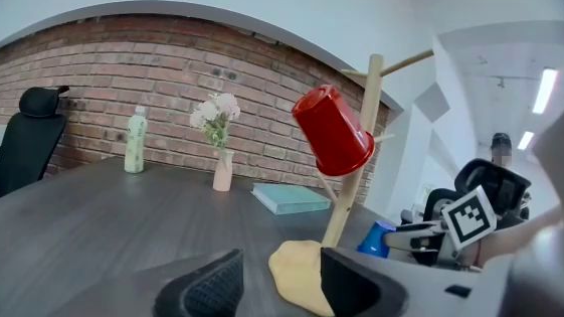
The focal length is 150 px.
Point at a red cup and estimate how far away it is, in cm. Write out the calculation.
Position in the image: (342, 146)
Opposite edges: (311, 147), (353, 115)
Span in the image = sqrt((353 - 311)^2 + (147 - 115)^2) = 53 px
True span: about 5.2 cm
Depth = focal length * true span / span in the image = 150 * 5.2 / 53 = 14.7 cm
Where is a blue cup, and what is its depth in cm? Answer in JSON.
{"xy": [373, 245], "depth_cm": 25.0}
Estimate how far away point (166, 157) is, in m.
0.58
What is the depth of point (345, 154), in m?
0.14
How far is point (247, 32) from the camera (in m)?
0.55
